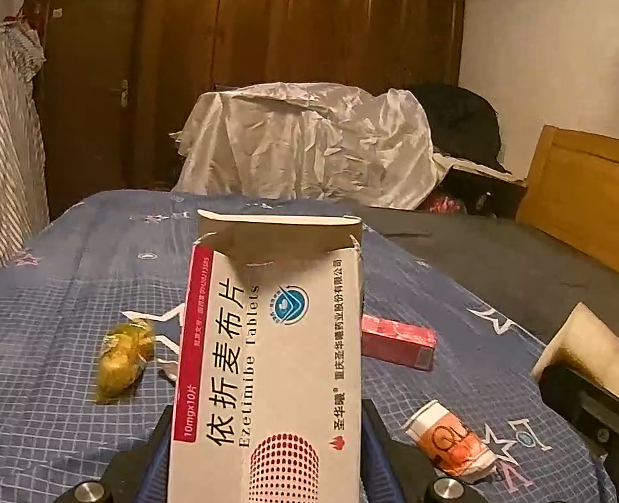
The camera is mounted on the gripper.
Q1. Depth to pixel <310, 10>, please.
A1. The depth is 6.5 ft.

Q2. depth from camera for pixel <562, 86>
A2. Depth: 5.2 ft.

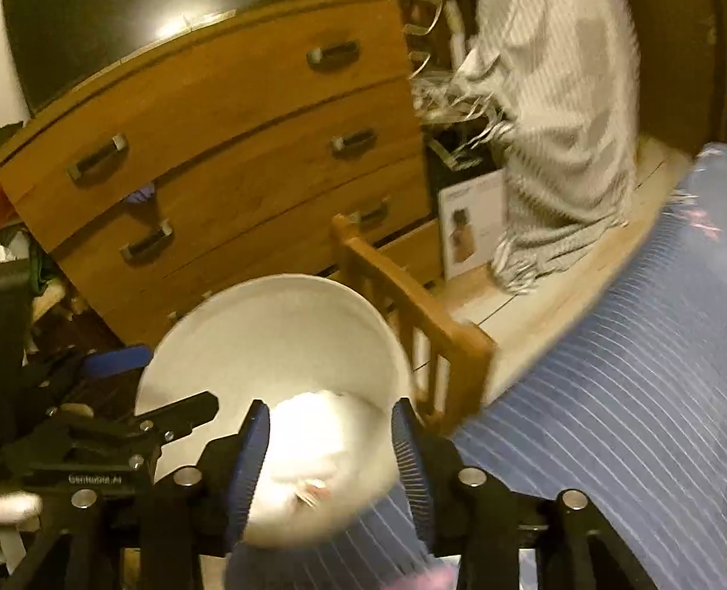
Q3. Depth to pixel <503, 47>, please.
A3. The depth is 2.6 ft.

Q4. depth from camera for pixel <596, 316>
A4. Depth: 1.0 ft.

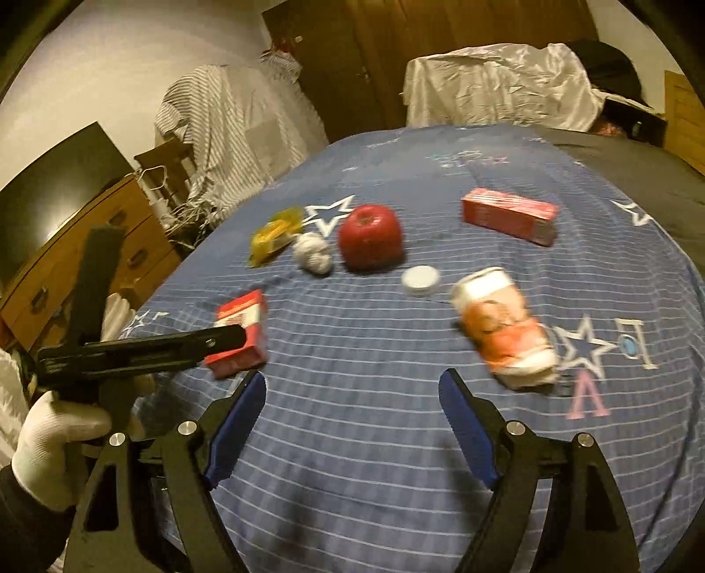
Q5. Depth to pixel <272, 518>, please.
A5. The depth is 0.4 ft.

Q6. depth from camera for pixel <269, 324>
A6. Depth: 0.9 ft.

